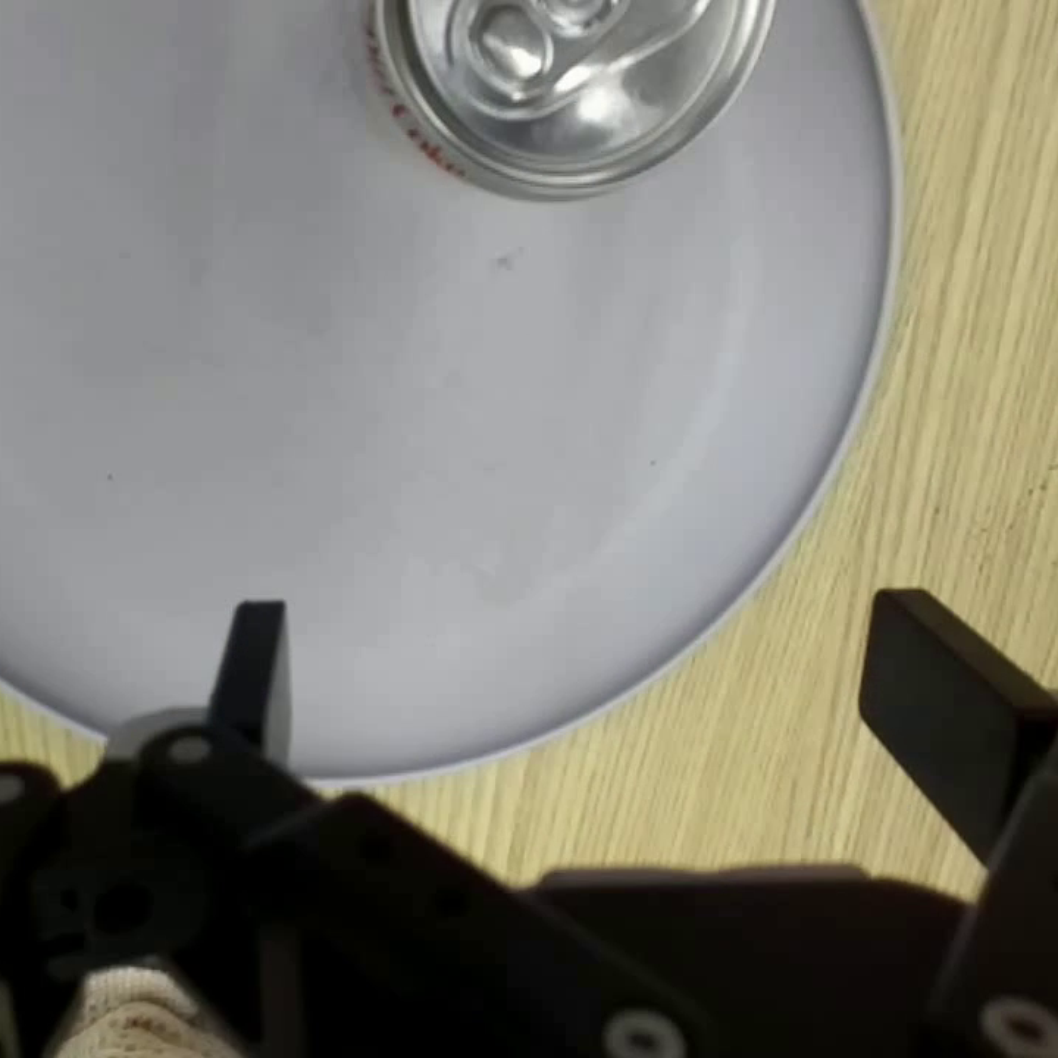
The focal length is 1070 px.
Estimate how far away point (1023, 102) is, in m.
0.250
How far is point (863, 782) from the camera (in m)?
0.324
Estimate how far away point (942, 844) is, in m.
0.333
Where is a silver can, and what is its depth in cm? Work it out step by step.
Position in the image: (551, 93)
Edge pixels: (387, 99), (731, 99)
Size in the image = 731 - 387 = 344 px
True size ≈ 4.8 cm
Depth = focal length · true size / size in the image = 1070 · 4.8 / 344 = 14.9 cm
